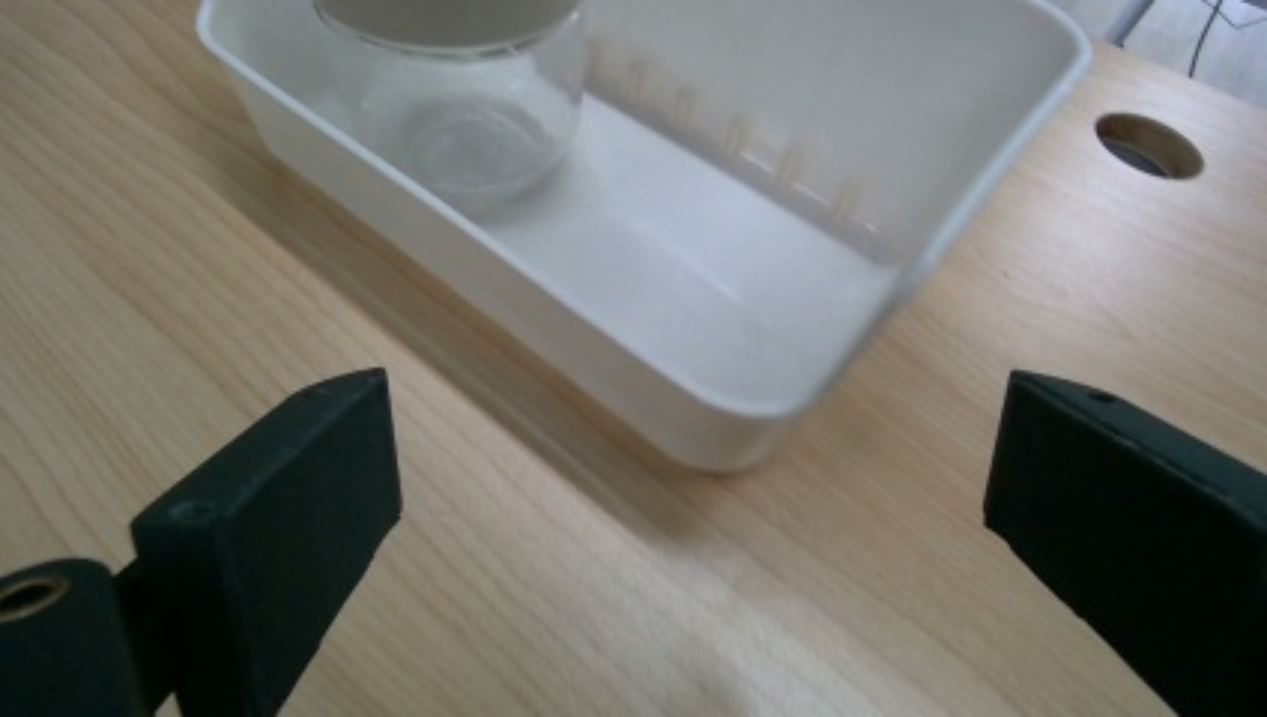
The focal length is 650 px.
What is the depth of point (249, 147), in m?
0.24
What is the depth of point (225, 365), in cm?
19.1
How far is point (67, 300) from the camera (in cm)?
19.7
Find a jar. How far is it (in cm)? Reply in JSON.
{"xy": [458, 70], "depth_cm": 17.5}
